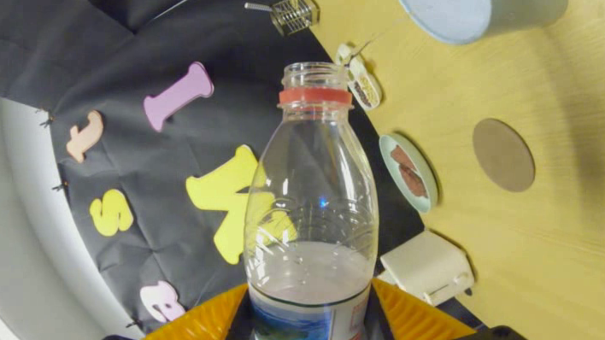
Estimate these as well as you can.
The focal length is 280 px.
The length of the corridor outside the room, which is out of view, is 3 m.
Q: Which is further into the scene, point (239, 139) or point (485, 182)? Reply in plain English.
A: Farther: point (239, 139)
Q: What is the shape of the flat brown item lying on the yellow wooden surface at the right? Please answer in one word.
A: Round
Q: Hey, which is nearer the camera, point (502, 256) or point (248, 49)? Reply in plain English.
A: That would be point (502, 256).
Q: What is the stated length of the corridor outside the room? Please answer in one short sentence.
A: The corridor is 3 m long.
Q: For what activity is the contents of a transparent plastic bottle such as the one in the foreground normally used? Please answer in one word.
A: Drinking
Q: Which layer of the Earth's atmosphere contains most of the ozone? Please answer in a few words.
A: The stratosphere
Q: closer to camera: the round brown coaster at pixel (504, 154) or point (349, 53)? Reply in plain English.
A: Pretty sure it's the round brown coaster at pixel (504, 154).
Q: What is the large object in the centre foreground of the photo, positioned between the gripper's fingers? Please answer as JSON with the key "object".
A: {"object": "plastic bottle"}
